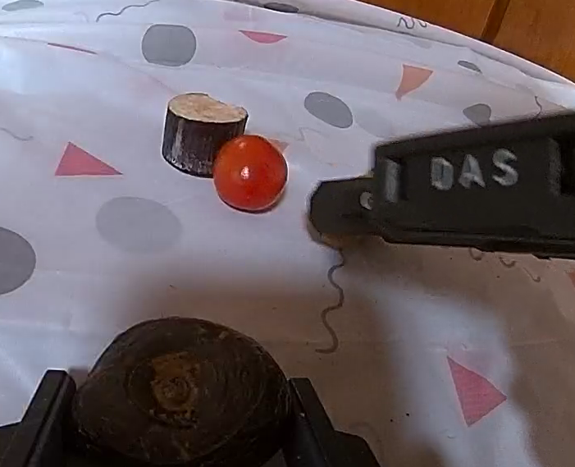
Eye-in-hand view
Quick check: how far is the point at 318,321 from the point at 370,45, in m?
Somewhere around 0.294 metres.
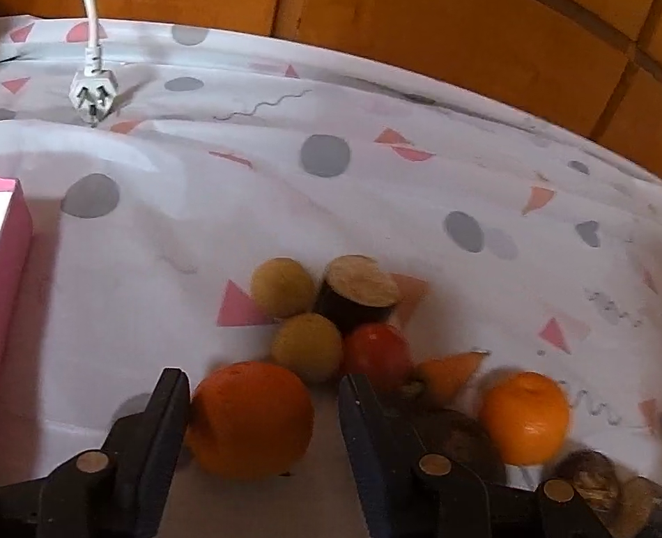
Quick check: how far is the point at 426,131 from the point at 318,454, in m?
Somewhere around 0.272 metres.
